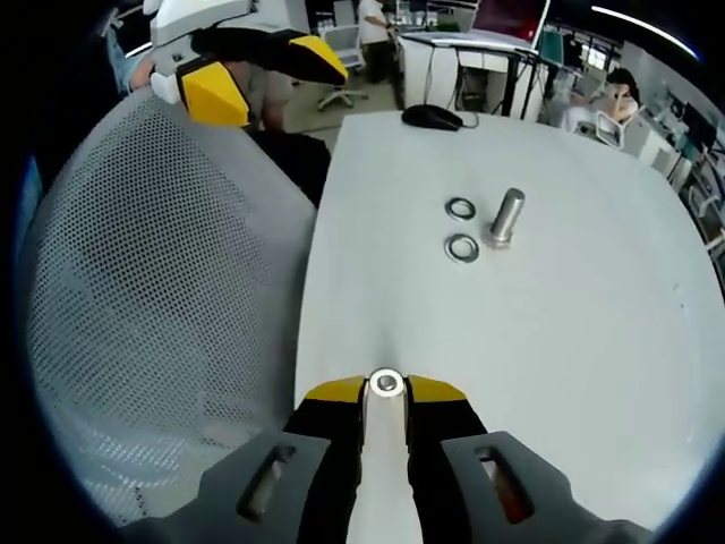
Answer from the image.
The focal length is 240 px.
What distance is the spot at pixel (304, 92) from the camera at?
273.2 centimeters.

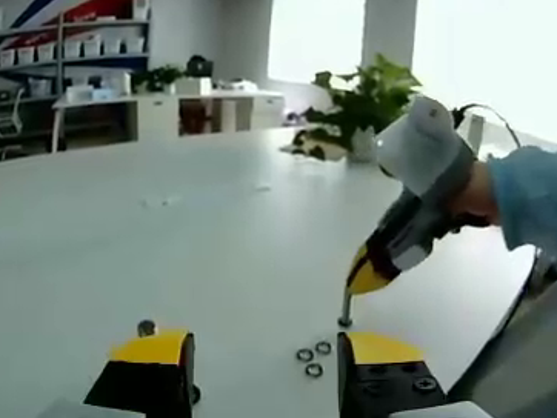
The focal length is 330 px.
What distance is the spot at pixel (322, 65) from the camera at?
359.5 centimeters.

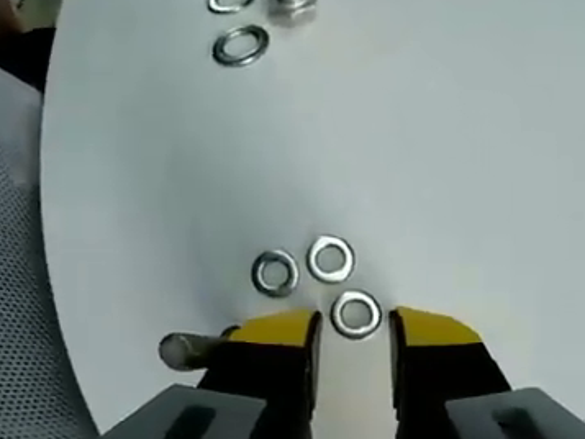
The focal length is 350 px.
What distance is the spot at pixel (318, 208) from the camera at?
14.6 centimeters.

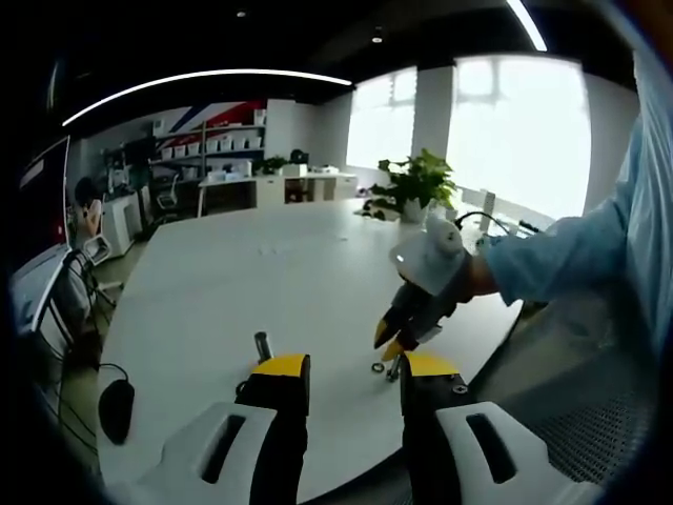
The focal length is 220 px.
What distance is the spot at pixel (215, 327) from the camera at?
33.1 centimeters.

